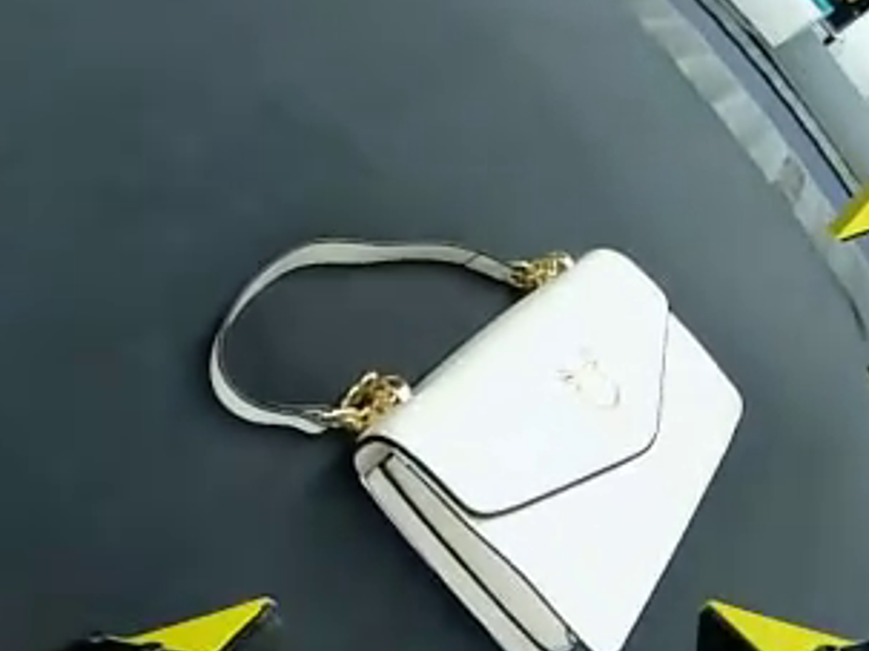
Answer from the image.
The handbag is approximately 23.5 centimeters in width.
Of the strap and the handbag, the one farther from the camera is the strap.
